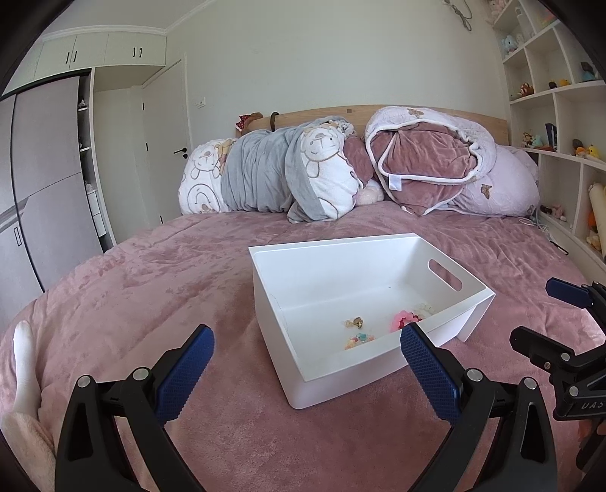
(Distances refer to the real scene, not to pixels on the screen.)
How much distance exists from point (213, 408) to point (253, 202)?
92.9 cm

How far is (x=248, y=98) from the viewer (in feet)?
4.651

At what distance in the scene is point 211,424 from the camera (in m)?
0.169

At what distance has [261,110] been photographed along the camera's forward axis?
4.720ft

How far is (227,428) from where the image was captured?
0.549 ft

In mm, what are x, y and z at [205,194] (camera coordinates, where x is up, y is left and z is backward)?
(333, 498, -1046)

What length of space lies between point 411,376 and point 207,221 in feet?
3.233

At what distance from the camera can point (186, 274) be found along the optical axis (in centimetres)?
54.4

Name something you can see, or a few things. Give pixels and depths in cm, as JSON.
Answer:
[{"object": "bin", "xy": [379, 373], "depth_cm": 22.4}, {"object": "bedspread", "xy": [171, 273], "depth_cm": 56.4}, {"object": "gold trinket", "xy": [355, 323], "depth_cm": 32.2}]

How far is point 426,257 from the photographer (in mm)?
362

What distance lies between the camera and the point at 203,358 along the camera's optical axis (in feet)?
0.307

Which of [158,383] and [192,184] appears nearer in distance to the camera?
[158,383]

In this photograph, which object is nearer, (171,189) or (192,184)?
(192,184)

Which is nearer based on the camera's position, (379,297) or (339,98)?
(379,297)

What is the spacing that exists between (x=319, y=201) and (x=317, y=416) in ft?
2.164

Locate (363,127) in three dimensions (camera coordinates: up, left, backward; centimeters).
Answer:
(80.6, -35.2, -120.5)

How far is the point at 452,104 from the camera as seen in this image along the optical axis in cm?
94.8

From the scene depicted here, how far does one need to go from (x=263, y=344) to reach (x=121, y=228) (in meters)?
2.642
